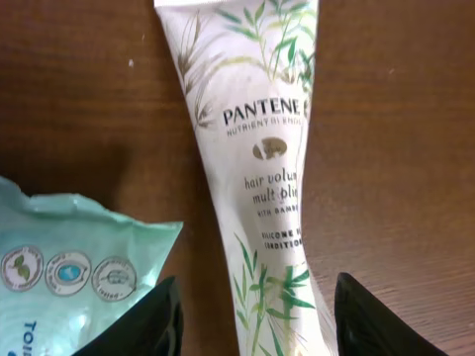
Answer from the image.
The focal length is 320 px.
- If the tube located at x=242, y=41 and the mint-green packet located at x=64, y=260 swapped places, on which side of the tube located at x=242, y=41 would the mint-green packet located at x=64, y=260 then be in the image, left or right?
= right
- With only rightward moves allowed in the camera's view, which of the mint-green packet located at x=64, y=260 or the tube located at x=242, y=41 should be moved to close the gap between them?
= the mint-green packet
